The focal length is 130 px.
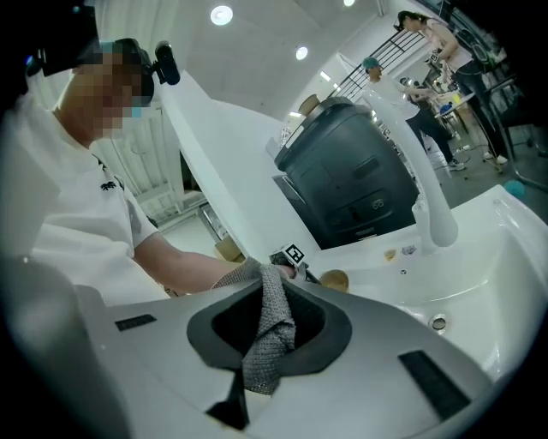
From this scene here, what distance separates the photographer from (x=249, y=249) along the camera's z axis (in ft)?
1.960

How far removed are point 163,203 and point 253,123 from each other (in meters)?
2.740

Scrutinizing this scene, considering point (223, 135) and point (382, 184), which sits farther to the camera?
point (223, 135)

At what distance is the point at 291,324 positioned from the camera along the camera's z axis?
73mm

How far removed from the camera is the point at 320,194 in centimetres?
65.1

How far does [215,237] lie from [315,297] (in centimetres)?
257.8

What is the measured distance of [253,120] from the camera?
2397mm

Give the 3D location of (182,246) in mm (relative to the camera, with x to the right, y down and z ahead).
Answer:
(-2210, 707, 2754)

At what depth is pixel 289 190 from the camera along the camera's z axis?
1.115 meters

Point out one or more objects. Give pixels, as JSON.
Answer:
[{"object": "cloth", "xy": [272, 335]}]

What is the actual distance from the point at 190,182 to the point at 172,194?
47.4cm

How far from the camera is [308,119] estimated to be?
0.451 m

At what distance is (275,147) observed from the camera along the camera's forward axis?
2.118 m

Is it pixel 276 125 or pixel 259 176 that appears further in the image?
pixel 276 125

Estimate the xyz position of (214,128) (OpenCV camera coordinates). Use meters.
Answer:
(-0.302, -0.458, 0.554)

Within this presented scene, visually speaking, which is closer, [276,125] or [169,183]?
[169,183]

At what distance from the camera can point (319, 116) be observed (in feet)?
1.397

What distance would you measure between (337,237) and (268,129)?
9.015 feet
